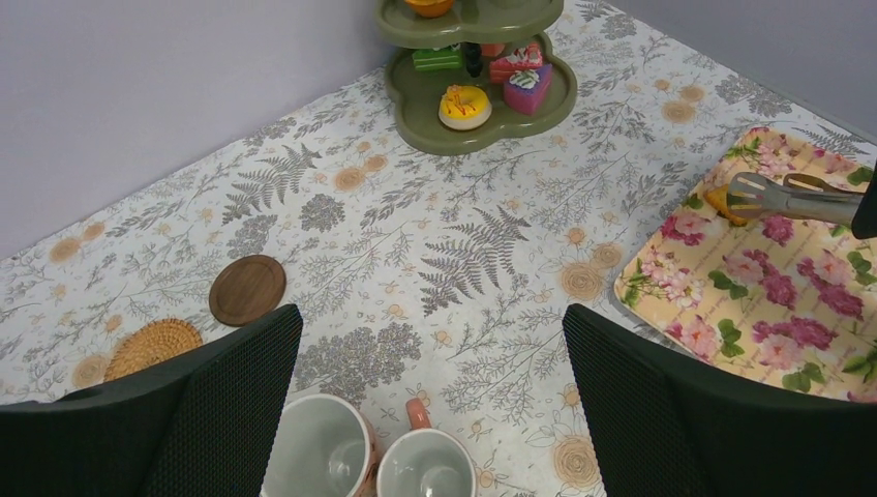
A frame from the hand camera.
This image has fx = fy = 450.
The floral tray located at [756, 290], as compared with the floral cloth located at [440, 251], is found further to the right in the image.
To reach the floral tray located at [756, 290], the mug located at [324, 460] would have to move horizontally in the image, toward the right.
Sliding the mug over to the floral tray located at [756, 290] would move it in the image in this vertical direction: up.
